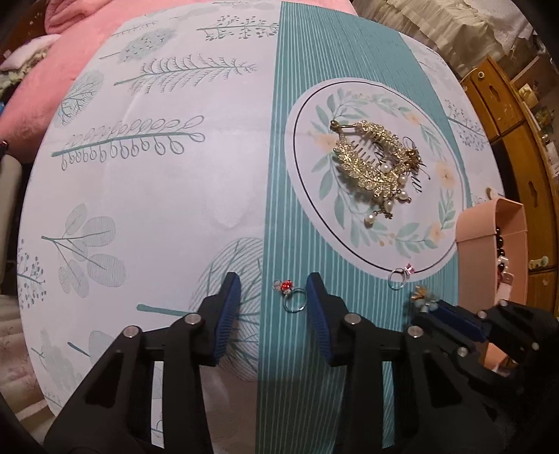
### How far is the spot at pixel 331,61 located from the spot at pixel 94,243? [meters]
0.284 metres

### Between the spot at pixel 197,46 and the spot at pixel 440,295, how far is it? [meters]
0.354 metres

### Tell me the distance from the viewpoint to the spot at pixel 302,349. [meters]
0.123 metres

